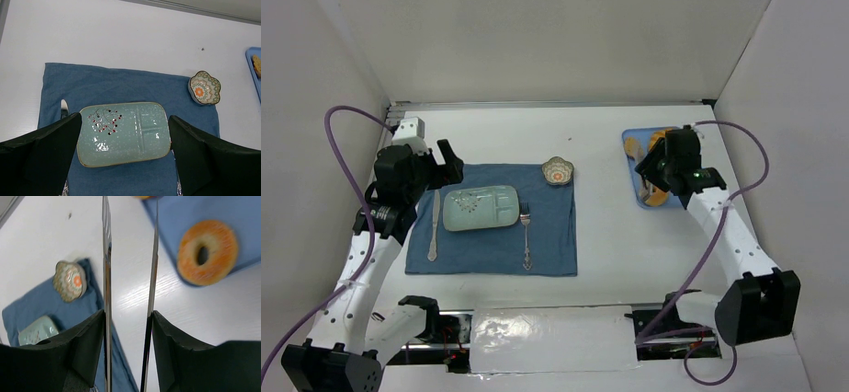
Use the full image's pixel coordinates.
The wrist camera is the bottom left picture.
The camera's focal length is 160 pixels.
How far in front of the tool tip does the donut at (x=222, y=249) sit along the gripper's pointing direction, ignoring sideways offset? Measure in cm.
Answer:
10.7 centimetres
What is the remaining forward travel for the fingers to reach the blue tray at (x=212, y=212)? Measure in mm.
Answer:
179 millimetres
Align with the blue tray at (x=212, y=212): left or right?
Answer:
right
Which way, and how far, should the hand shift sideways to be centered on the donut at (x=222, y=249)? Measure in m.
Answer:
0.127 metres right
